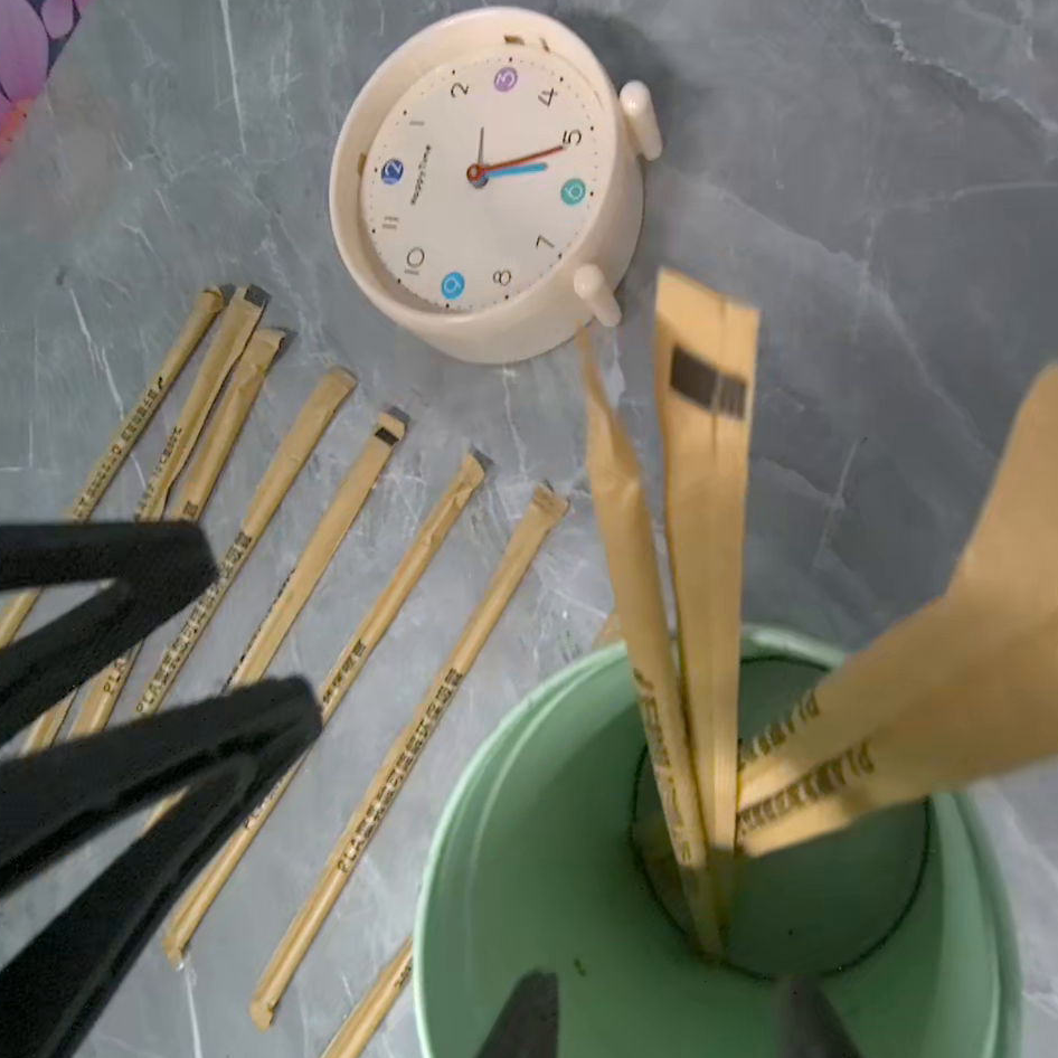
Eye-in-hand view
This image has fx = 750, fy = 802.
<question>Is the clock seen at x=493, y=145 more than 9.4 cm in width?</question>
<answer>Yes</answer>
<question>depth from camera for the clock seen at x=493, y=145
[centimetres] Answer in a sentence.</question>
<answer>The estimated depth of the clock seen at x=493, y=145 from the camera is 30.0 cm.</answer>
